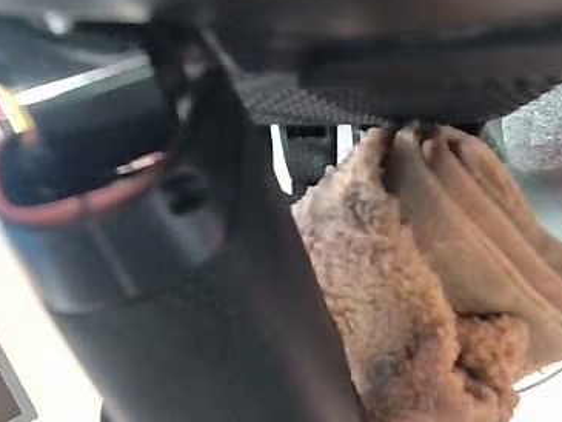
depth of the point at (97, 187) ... 2.5 inches
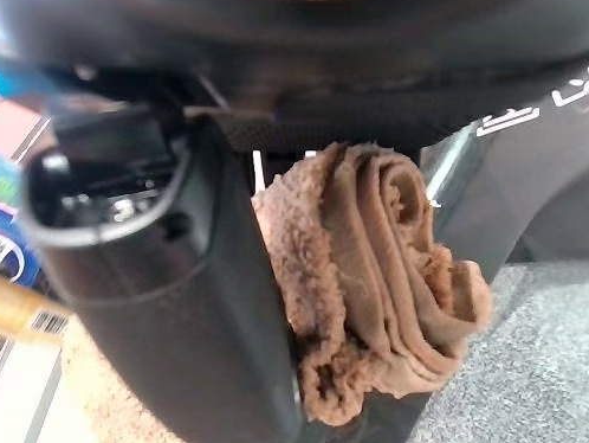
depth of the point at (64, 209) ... 2.3 inches
